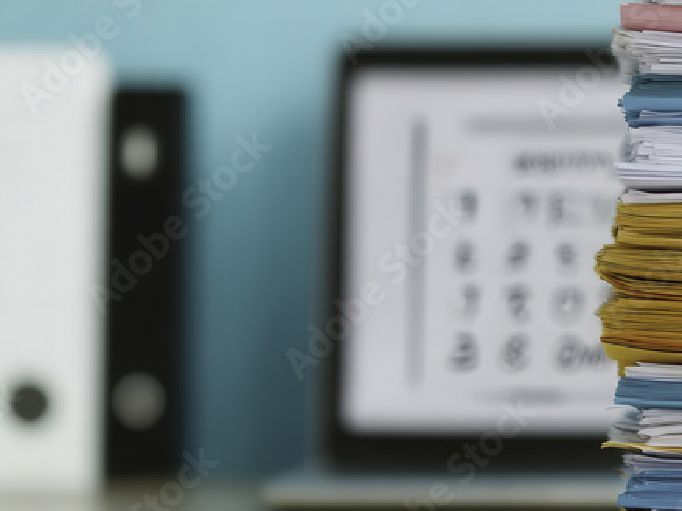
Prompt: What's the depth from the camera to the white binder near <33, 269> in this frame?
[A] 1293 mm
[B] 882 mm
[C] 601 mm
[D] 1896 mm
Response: A

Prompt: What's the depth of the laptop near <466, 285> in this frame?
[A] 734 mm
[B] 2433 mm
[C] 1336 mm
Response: C

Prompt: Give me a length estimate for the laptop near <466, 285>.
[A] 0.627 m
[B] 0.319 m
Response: B

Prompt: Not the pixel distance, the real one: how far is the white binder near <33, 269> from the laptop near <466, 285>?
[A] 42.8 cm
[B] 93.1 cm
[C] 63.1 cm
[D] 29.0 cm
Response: D

